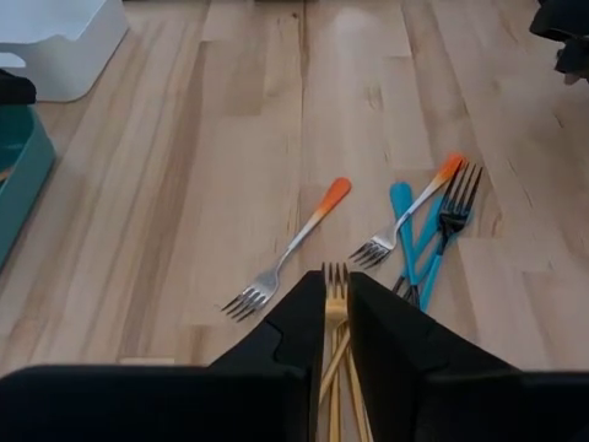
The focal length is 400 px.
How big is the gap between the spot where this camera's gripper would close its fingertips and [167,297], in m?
0.25

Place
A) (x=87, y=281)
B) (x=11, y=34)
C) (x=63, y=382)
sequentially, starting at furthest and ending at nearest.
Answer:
(x=11, y=34)
(x=87, y=281)
(x=63, y=382)

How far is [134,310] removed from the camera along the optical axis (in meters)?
0.33

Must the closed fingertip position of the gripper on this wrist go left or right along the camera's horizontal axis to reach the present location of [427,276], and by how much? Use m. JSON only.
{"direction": "right", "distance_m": 0.096}

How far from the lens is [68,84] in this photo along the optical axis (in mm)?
463

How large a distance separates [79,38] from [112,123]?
0.10m

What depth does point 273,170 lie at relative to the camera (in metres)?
0.40

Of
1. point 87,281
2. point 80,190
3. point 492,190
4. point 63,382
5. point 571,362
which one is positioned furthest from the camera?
point 80,190

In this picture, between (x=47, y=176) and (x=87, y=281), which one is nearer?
(x=87, y=281)

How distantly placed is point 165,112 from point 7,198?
0.18 meters

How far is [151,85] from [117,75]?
54 mm

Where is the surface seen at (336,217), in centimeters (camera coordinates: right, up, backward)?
(3.9, 0.3, -36.6)

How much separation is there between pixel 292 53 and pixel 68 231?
0.34 m

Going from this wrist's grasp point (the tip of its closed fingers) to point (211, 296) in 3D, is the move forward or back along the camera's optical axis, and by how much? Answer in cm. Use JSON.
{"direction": "forward", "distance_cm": 21.9}

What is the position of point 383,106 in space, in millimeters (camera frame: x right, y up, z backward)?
(101, 130, -447)

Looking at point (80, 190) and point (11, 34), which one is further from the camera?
point (11, 34)

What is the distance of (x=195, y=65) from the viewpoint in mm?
510

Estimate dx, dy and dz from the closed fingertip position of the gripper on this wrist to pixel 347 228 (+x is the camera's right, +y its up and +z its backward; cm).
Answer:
(3.5, 1.3, -24.9)

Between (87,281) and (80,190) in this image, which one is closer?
(87,281)

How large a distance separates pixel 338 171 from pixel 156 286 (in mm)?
200

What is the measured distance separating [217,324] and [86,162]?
24.0cm

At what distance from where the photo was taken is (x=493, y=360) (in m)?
0.06

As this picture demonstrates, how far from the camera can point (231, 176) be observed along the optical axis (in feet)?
1.31

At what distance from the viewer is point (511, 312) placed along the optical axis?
305mm

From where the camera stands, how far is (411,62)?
49.0 centimetres

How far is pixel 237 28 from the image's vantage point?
0.55m

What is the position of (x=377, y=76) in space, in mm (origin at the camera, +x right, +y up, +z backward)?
(100, 174, -478)
